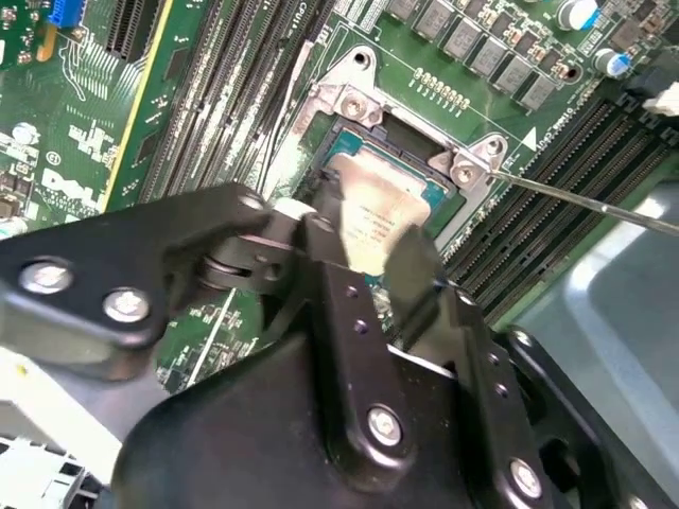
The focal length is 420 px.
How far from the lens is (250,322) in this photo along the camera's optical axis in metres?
0.199

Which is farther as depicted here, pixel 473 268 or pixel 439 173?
pixel 473 268

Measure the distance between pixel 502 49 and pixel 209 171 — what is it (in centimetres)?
10.6

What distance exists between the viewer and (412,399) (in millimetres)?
80

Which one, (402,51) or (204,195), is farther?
(402,51)

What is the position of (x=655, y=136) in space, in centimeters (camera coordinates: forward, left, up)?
(14.3, -10.9, 4.0)

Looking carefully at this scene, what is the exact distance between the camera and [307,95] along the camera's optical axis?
0.466 ft

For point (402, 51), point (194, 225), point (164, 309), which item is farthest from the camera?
point (402, 51)

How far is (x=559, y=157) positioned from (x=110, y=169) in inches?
6.49

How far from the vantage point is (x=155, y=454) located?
5.1 cm

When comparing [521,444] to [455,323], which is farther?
[455,323]

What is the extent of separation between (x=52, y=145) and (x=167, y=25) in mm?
82

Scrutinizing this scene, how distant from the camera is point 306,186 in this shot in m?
0.159

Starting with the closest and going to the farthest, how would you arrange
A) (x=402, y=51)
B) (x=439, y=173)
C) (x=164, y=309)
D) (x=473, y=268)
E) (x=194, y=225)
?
(x=164, y=309), (x=194, y=225), (x=402, y=51), (x=439, y=173), (x=473, y=268)

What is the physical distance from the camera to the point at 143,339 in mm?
63

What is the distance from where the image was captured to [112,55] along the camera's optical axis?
0.421 feet

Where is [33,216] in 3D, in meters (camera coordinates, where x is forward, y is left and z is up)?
(0.171, 0.125, 0.014)

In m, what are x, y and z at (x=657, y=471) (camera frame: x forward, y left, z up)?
(0.119, -0.091, -0.063)

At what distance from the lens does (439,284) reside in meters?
0.130

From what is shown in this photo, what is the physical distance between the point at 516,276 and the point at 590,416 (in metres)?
0.085

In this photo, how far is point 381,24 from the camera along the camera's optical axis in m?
0.131

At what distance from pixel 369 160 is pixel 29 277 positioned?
11.0cm

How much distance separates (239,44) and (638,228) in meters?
0.162
